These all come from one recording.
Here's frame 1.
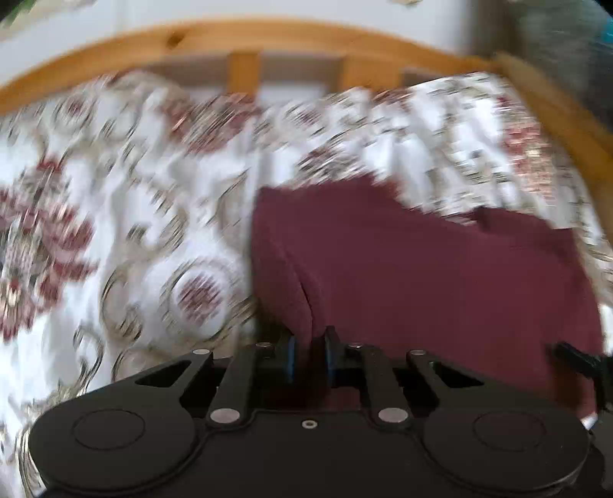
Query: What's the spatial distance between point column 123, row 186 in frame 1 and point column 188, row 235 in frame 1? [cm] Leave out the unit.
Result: 10.9
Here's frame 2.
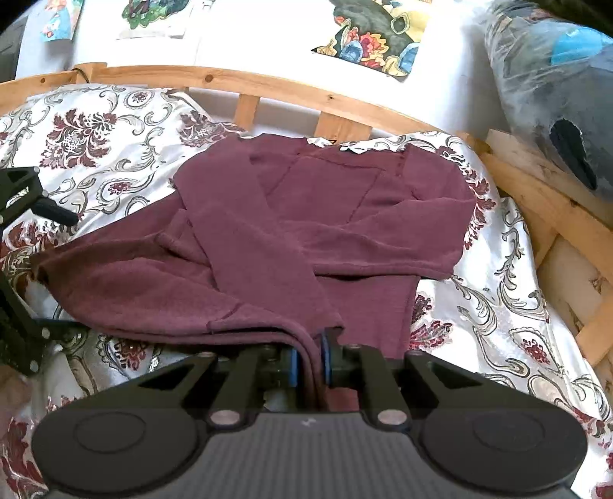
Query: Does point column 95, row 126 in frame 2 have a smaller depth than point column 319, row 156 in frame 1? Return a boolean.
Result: false
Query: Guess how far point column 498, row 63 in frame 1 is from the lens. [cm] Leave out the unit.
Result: 43.4
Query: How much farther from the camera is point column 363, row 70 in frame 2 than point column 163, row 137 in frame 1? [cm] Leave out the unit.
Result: 24.0
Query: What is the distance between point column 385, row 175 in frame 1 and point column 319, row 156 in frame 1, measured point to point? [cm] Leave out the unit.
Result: 7.9
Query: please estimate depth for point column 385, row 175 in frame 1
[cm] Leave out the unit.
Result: 30.6
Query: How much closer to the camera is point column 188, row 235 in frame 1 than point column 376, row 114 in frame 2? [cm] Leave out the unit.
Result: 29.1
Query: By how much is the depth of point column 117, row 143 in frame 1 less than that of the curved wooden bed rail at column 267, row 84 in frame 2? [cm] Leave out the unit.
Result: 25.6
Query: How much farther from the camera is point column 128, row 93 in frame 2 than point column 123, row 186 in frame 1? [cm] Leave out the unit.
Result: 19.5
